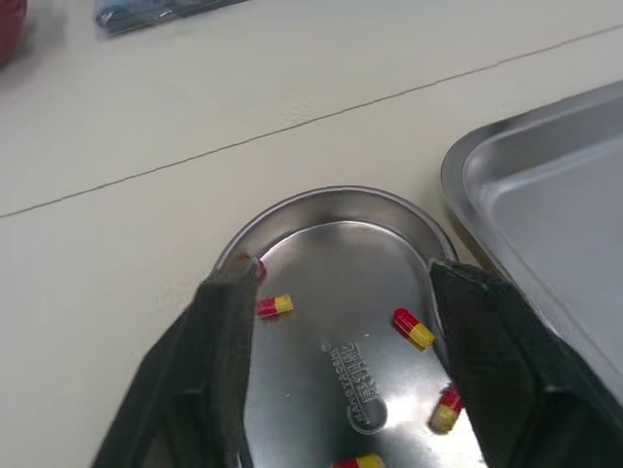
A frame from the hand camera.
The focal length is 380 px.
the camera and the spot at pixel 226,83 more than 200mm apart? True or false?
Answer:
True.
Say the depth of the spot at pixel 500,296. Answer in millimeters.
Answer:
73mm.
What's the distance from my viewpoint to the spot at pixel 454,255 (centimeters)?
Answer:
That's 17cm.
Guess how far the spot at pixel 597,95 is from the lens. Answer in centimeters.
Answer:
The camera is 21cm from the spot at pixel 597,95.
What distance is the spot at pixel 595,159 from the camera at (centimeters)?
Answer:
The depth is 21cm.
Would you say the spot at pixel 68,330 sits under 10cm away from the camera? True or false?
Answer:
False.
